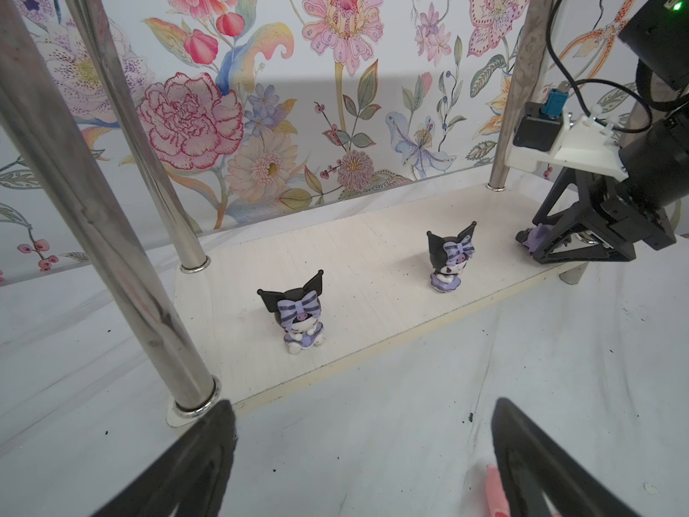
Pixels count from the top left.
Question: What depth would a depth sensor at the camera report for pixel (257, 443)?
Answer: Roughly 10.2 inches from the viewpoint.

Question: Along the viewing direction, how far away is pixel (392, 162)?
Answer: Its depth is about 26.2 inches.

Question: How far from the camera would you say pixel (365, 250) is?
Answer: About 13.9 inches from the camera.

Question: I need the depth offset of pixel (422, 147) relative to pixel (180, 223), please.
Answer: It's 14.8 inches farther away.

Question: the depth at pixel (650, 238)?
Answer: It's 8.6 inches away.

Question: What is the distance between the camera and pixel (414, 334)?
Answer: 10.5 inches, roughly.

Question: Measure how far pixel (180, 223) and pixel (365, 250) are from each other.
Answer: Roughly 7.8 inches in a straight line.

